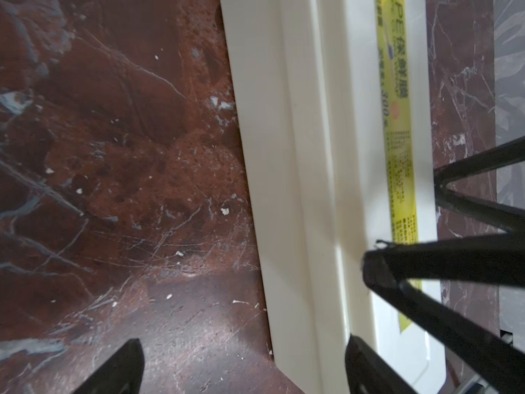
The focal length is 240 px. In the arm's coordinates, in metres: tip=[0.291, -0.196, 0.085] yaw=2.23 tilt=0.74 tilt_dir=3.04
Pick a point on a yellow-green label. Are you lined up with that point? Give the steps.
Yellow-green label: at (391, 25)
Going straight down, the gripper lands at: (183, 300)
Error right in the image ≈ 0.069 m
Error up in the image ≈ 0.134 m
Image right, in the arm's axes = (cos(yaw), sin(yaw)) = (cos(2.23), sin(2.23)) = (-0.612, 0.790)
Image up, in the arm's axes = (-sin(yaw), cos(yaw)) = (-0.790, -0.612)
Move = error right × image right + error up × image up = 0.069 × (-0.612, 0.790) + 0.134 × (-0.790, -0.612) = (-0.148, -0.027) m
Goal = tip + move = (0.291, -0.196) + (-0.148, -0.027) = (0.143, -0.223) m
Length of the move = √((-0.148)² + (-0.027)²) = 0.150 m
Lined up (within 0.02 m)? 0.150 ≥ 0.02, so no
